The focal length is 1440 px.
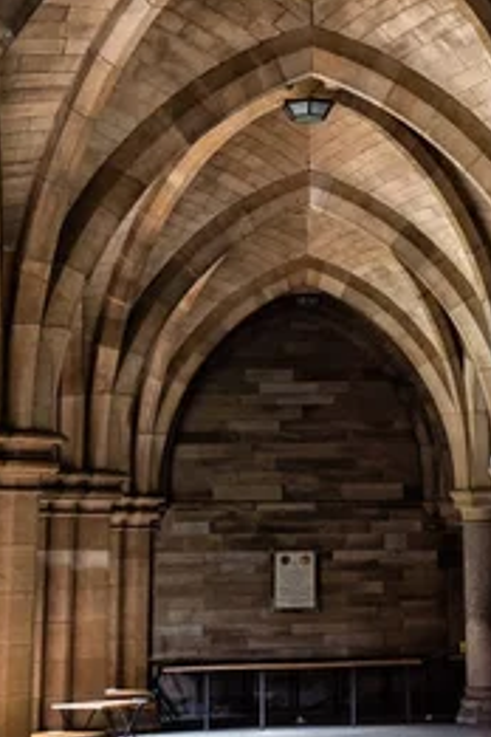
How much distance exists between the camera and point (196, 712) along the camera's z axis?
783 inches

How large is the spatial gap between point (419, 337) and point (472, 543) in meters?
2.87

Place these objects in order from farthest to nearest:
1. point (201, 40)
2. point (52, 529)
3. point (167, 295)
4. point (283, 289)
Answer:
point (283, 289) → point (167, 295) → point (52, 529) → point (201, 40)

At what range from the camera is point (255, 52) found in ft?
37.2

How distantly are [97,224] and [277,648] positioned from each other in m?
11.1

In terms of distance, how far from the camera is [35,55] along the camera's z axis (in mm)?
9046

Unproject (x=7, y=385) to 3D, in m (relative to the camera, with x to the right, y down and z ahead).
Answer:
(-1.54, 0.11, 9.33)

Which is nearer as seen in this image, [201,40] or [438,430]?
[201,40]

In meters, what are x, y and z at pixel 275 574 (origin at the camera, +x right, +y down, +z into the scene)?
(0.42, 2.92, 20.54)

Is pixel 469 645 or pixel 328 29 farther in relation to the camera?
pixel 469 645

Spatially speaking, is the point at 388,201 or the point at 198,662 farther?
the point at 198,662

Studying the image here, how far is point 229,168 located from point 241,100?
3.29 meters

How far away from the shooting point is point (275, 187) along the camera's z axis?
15451 millimetres

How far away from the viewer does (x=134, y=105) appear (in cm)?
1111

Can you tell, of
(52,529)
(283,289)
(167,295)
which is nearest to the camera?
(52,529)

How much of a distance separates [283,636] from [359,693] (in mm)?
1326

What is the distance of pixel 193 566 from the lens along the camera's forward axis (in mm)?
20688

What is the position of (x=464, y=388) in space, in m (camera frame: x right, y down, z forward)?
(2.70, 0.24, 17.70)

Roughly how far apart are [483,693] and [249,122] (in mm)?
8368

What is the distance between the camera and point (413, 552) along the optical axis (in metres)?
20.9

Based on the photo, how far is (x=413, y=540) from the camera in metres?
20.9

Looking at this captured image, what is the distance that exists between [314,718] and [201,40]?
1168cm

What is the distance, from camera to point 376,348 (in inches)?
834
